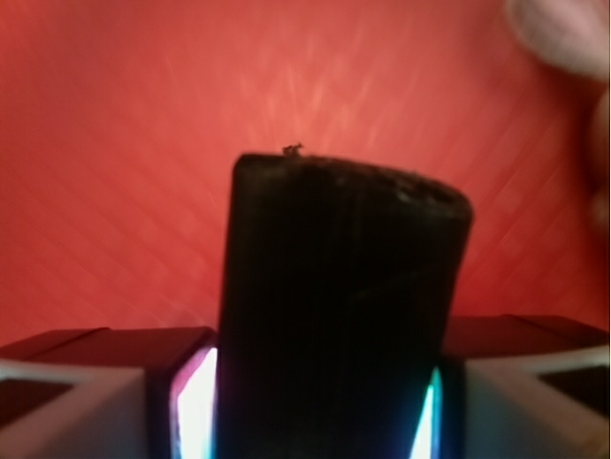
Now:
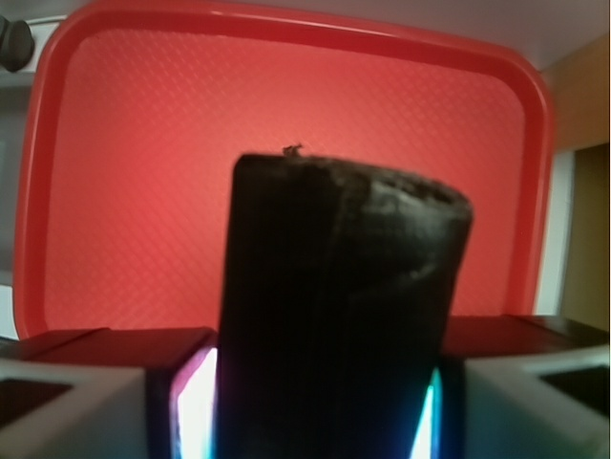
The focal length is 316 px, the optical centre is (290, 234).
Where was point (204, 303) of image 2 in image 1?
[142, 241]
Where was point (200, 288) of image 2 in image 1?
[120, 202]
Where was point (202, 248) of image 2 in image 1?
[97, 91]
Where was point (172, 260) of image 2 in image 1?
[39, 151]
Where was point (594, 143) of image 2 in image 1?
out of view
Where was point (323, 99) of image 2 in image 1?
out of view
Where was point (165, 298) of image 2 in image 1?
[51, 254]
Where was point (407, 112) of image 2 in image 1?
out of view
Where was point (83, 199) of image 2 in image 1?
out of view
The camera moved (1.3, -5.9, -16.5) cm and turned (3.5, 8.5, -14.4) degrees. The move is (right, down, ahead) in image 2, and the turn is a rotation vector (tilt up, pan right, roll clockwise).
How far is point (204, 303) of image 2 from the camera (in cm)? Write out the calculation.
Match in image 1: (142, 241)
Lens distortion: small
Corrected for the turn = (142, 241) rotated by (-3.5, -8.5, 14.4) degrees = (81, 215)
Parallax in x = 81 - 204 = -123 px
Pixels from centre = 81 - 290 = -209 px
Depth = (focal length * move right - pixels from centre * move ahead) / parallax = (316 * 1.3 - (-209) * (-16.5)) / (-123) = (410.8 - 3448.5) / (-123) = -3037.7 / (-123) = 24.7 cm
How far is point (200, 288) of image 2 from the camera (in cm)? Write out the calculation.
Match in image 1: (120, 202)
Lens distortion: small
Corrected for the turn = (120, 202) rotated by (-3.5, -8.5, 14.4) degrees = (69, 168)
Parallax in x = 69 - 200 = -131 px
Pixels from centre = 69 - 290 = -221 px
Depth = (focal length * move right - pixels from centre * move ahead) / parallax = (316 * 1.3 - (-221) * (-16.5)) / (-131) = (410.8 - 3646.5) / (-131) = -3235.7 / (-131) = 24.7 cm
